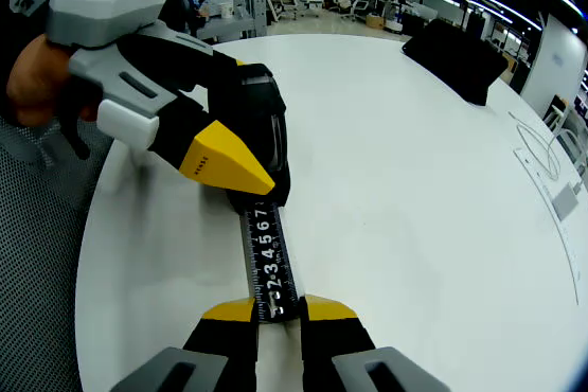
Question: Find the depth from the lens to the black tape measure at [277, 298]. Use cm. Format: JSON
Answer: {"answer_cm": 11.4}

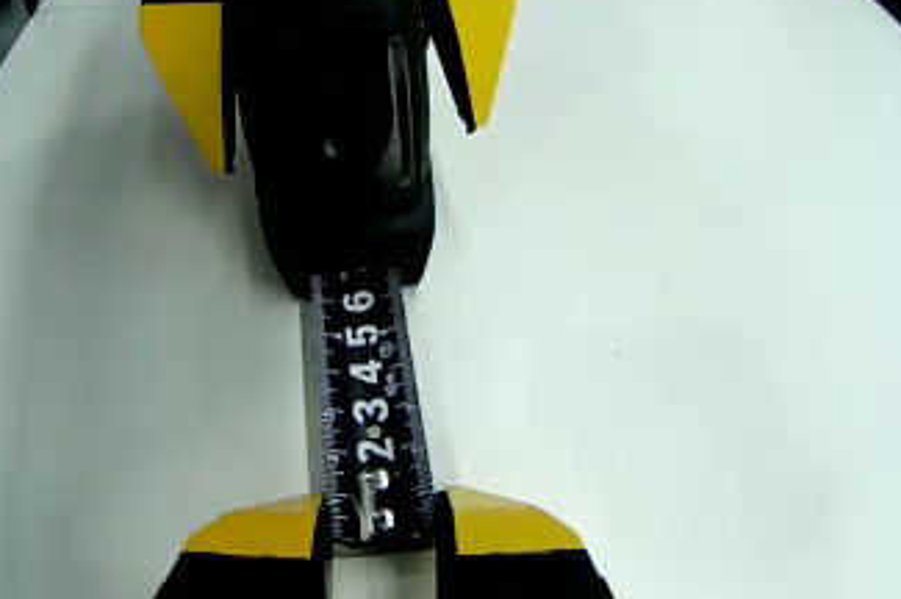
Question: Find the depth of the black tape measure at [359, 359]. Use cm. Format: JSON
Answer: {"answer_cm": 13.8}

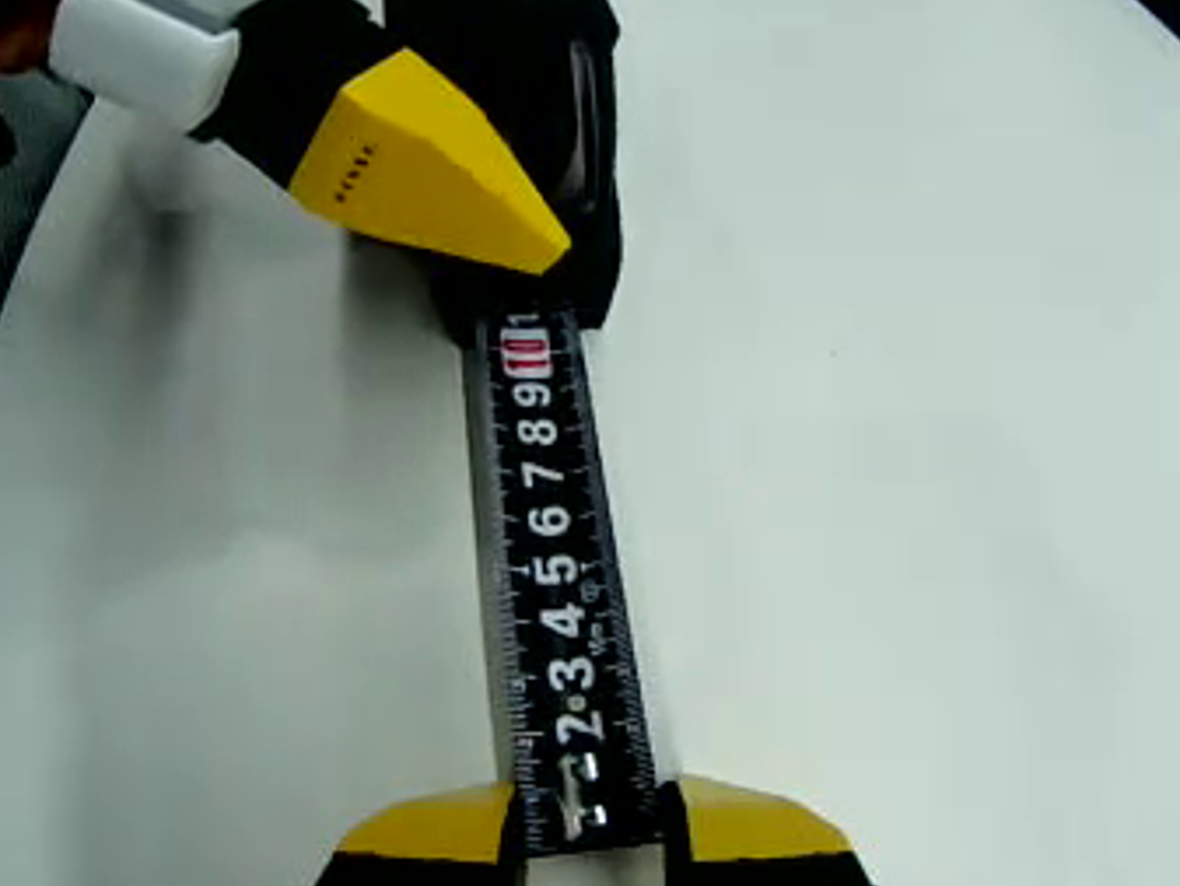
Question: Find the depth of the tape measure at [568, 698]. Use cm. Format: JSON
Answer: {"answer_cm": 12.1}

